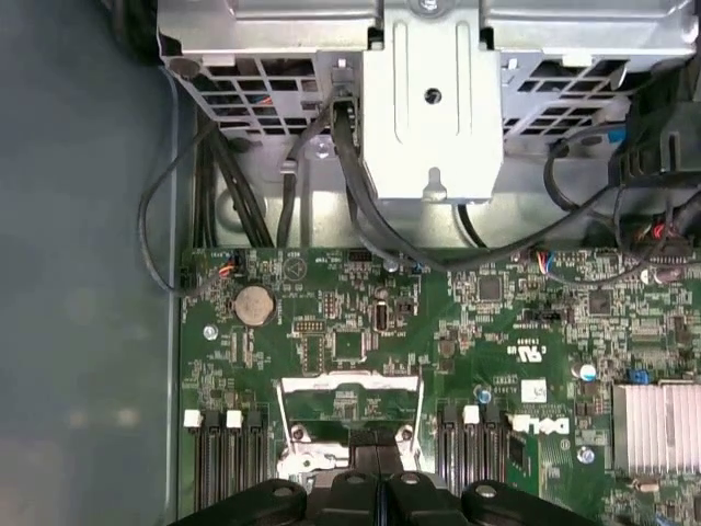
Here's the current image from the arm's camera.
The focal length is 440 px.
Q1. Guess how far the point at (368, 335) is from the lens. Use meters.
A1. 0.227 m or so.

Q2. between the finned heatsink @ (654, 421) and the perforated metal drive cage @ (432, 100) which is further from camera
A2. My answer is the finned heatsink.

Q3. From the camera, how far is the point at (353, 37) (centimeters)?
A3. 15.3 cm from the camera.

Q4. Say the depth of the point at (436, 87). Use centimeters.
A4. Roughly 15.0 cm from the viewpoint.

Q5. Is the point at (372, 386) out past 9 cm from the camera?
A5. yes

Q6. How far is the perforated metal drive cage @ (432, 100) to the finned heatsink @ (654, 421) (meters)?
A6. 0.194 m

